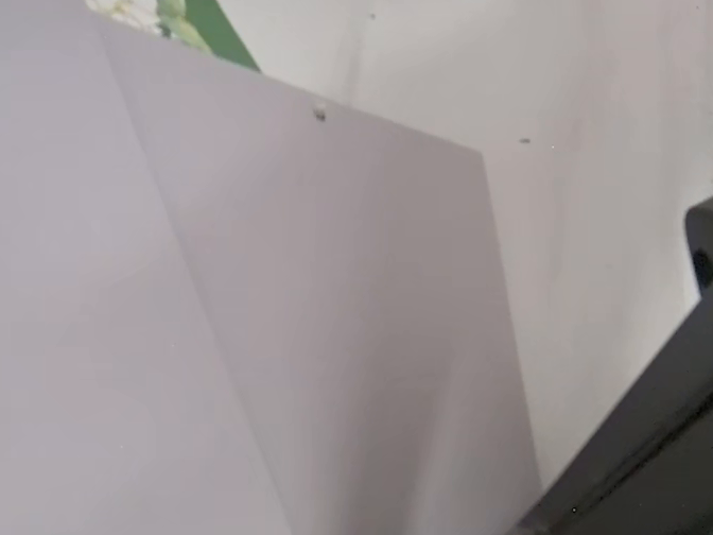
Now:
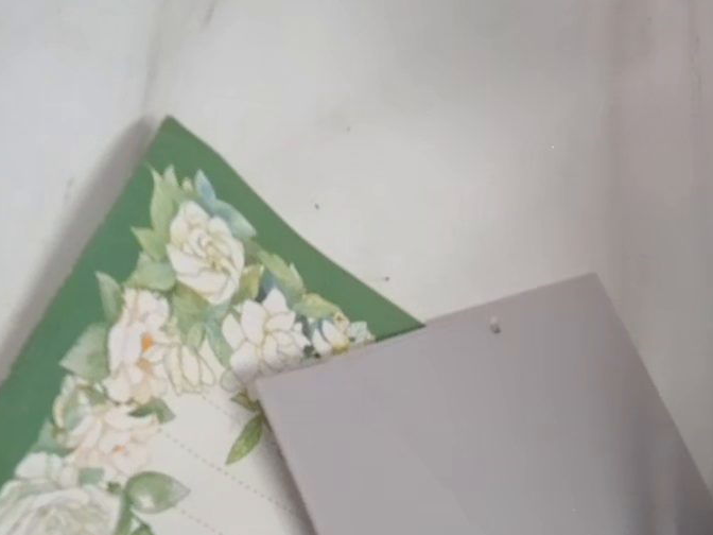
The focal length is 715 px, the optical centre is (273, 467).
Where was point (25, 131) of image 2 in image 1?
out of view
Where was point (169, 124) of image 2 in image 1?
out of view
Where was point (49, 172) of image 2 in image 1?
out of view
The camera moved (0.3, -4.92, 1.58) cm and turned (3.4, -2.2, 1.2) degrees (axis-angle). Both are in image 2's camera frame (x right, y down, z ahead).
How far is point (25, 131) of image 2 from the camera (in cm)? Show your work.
Same point in image 1: out of view, so can't triangulate
Estimated depth: about 11.7 cm
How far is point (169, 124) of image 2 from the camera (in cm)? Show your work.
Same point in image 1: out of view, so can't triangulate
Estimated depth: about 13.1 cm
